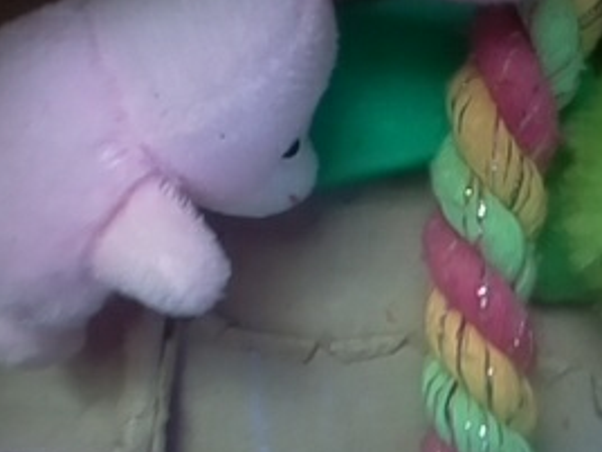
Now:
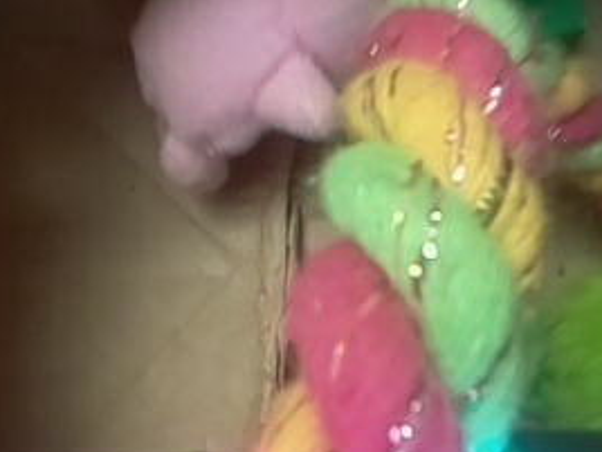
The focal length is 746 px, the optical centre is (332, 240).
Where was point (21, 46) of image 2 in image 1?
out of view
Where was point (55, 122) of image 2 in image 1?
out of view
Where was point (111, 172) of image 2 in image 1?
out of view
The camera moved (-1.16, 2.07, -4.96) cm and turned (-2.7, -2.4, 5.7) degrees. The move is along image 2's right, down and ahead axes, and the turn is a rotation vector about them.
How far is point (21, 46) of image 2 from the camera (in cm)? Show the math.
Match in image 1: out of view, so can't triangulate
Estimated depth ≈ 20.3 cm
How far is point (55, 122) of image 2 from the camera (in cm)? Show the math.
Match in image 1: out of view, so can't triangulate
Estimated depth ≈ 20.2 cm
